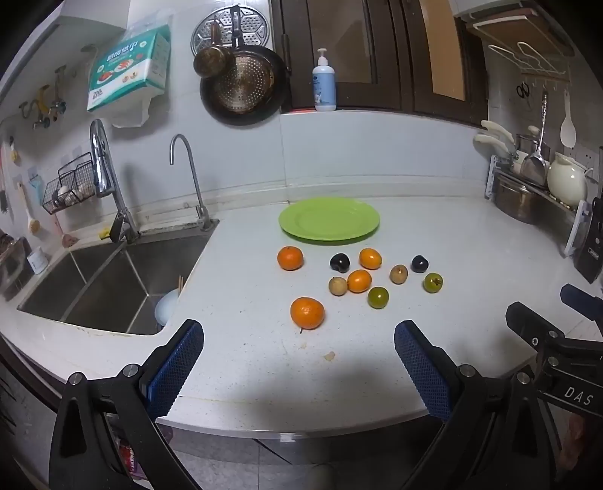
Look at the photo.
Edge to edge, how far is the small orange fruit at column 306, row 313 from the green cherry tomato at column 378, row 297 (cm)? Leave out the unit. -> 6
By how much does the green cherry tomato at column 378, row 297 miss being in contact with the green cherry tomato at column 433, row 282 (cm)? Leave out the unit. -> 7
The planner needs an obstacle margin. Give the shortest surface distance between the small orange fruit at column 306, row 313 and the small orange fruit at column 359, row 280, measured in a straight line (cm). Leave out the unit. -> 6
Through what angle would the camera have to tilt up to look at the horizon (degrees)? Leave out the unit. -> 31
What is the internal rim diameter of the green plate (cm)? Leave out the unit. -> 19
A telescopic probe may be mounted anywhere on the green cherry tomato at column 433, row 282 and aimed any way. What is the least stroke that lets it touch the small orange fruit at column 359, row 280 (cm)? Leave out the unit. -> 8
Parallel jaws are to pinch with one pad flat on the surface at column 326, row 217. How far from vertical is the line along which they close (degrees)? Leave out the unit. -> 3
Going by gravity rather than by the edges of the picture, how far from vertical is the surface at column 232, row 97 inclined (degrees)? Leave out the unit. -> 4
